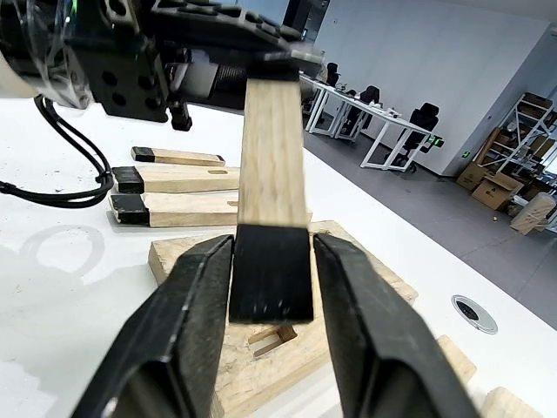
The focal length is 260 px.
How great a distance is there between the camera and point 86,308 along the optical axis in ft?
0.601

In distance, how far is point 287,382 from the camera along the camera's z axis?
0.172 metres

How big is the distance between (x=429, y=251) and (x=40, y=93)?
498 mm

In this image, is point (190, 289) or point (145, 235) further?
point (145, 235)

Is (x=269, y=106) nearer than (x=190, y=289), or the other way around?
(x=190, y=289)

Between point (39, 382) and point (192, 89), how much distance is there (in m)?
0.181

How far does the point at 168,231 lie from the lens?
0.877ft

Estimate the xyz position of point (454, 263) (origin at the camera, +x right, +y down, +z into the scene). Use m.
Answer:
(0.292, 0.062, 0.433)

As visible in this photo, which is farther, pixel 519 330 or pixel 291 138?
pixel 519 330

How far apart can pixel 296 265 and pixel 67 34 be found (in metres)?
0.137

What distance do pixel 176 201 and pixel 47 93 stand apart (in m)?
0.149

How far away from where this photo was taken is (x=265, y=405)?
172 millimetres

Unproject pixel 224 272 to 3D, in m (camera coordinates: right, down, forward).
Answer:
(-0.017, 0.016, 0.089)

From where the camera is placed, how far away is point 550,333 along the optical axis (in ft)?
1.168

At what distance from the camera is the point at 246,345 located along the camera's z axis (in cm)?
17.0

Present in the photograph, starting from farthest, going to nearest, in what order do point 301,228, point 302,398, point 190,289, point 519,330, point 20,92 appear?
1. point 519,330
2. point 302,398
3. point 20,92
4. point 301,228
5. point 190,289

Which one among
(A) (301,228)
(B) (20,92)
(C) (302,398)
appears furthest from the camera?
(C) (302,398)

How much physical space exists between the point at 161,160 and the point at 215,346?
1.143 feet

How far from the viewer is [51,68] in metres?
0.122

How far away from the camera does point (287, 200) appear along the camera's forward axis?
10.7 cm

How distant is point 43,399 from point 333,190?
1.596 ft

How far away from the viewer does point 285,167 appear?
0.114 m

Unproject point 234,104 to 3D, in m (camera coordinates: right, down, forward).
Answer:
(-0.024, -0.070, 0.152)
